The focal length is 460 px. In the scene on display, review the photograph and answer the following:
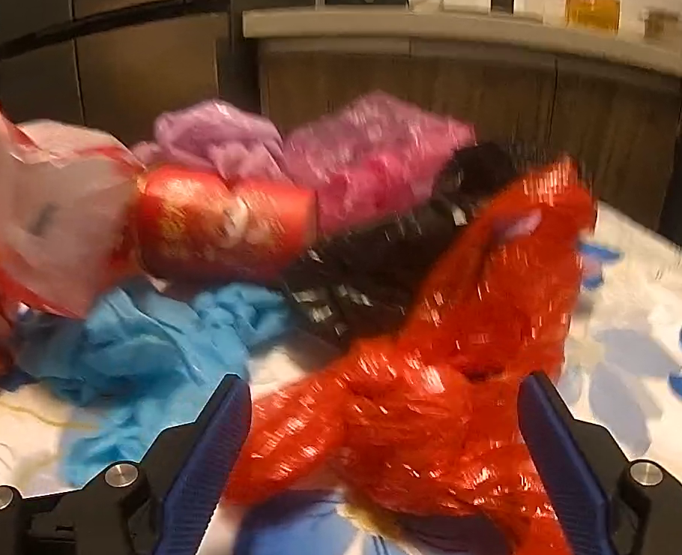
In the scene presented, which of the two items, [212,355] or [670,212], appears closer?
[212,355]

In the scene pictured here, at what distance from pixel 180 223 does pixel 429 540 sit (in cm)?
16.7

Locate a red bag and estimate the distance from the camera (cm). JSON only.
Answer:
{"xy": [438, 346], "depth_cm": 14.5}

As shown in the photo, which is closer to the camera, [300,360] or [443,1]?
[300,360]

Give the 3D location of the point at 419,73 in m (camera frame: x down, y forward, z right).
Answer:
(-0.399, 0.839, 0.148)

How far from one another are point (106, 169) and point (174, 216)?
64 millimetres

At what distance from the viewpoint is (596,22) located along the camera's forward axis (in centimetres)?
94.0

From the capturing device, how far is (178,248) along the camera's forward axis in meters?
0.210

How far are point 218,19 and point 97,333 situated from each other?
0.791 m

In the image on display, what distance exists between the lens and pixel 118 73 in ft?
2.686

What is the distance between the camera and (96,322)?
5.91 inches

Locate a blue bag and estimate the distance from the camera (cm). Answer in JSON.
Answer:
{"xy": [145, 354], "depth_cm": 15.6}

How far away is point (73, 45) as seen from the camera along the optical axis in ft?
2.622

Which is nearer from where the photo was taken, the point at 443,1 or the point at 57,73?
the point at 57,73

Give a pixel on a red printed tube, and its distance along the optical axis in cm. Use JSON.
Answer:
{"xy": [220, 226], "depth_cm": 20.6}

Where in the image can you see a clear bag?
(34, 220)

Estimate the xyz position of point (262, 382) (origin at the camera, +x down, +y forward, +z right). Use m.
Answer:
(0.044, 0.193, -0.034)

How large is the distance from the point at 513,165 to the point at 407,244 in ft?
0.499

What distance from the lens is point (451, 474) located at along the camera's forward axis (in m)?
0.122

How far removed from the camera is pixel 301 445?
0.132m

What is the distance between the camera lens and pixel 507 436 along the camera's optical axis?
0.432ft
